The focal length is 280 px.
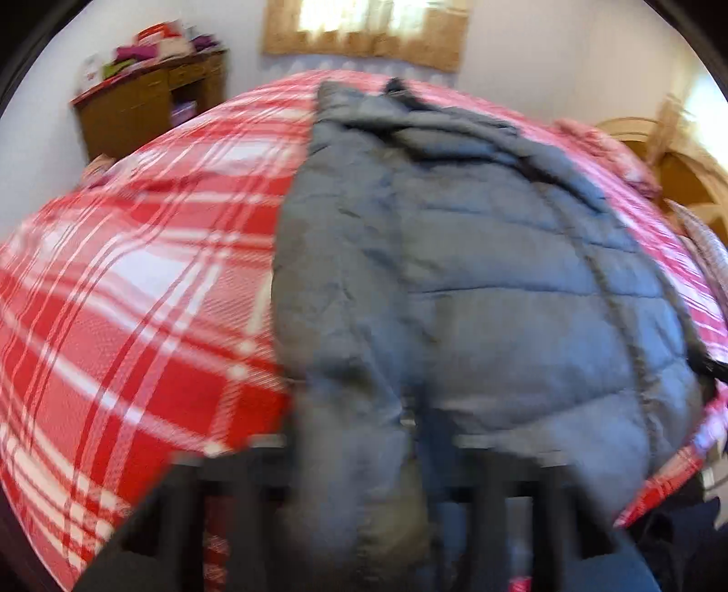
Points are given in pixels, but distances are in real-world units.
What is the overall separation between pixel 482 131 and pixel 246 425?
13.01 inches

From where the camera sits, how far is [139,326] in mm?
105

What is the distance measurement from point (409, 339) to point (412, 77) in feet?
7.494

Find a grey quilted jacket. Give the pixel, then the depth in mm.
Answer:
(500, 273), 146 mm

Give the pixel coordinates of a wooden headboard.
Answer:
[683,159]

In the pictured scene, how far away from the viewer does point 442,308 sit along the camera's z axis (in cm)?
12.8

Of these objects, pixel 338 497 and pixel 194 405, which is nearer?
pixel 338 497

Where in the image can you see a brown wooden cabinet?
[136,109]

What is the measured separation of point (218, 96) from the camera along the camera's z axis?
4.605 feet

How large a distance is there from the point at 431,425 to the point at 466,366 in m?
0.036

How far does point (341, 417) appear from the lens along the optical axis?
8.2cm

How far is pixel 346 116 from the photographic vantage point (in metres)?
0.216

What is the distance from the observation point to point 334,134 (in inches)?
7.67

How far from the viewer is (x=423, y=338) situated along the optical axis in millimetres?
118

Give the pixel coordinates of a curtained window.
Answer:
(364,32)

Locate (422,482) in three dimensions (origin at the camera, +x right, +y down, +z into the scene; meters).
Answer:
(0.017, 0.051, 0.072)

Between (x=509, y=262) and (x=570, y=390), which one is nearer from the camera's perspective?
(x=570, y=390)

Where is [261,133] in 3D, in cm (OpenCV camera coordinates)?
(-12.2, -21.1, 26.3)

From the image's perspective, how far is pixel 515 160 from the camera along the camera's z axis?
0.248 metres

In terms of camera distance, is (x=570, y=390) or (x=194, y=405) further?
(x=570, y=390)

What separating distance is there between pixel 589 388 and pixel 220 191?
279mm
